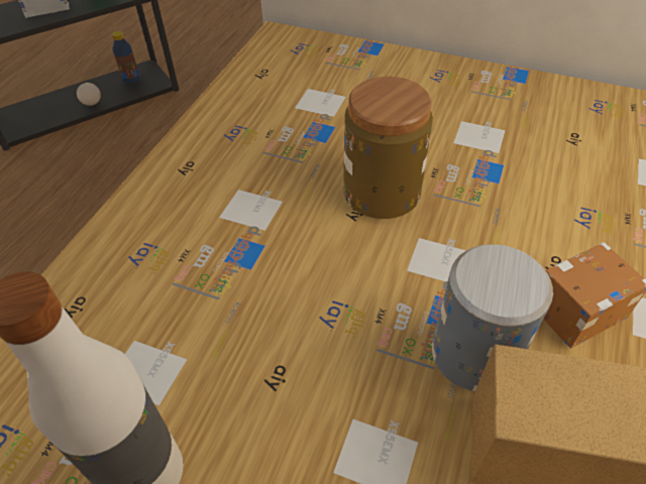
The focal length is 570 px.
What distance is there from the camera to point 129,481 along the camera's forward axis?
37.0 cm

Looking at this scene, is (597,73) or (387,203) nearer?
(387,203)

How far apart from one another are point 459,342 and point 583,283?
0.133 meters

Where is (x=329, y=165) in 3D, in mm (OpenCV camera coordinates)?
(8, -89, 661)

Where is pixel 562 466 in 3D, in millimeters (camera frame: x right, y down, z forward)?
(158, 148, 373)

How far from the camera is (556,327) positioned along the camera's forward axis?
0.504 metres

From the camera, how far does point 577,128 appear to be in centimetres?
69.8

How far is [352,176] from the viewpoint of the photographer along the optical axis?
1.882 feet

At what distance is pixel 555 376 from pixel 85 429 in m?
0.299

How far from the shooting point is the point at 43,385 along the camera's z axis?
29.1cm

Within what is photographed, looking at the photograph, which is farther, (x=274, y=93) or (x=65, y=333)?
(x=274, y=93)

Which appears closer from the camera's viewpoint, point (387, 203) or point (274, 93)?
point (387, 203)

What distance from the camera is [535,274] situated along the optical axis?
1.360 feet

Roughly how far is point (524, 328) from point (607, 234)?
0.824ft

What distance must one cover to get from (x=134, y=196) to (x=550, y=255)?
448mm

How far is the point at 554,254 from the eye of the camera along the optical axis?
22.37 inches

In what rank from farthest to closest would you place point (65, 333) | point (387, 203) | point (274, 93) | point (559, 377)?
point (274, 93), point (387, 203), point (559, 377), point (65, 333)

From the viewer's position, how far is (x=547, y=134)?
2.270 feet

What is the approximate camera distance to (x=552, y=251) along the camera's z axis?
1.872 feet

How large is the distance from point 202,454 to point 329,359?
0.130 metres

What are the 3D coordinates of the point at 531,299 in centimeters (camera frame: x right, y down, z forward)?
(14.7, 4.1, 40.0)

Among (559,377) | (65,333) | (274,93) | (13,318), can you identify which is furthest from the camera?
(274,93)

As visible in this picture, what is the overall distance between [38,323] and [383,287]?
13.48 inches
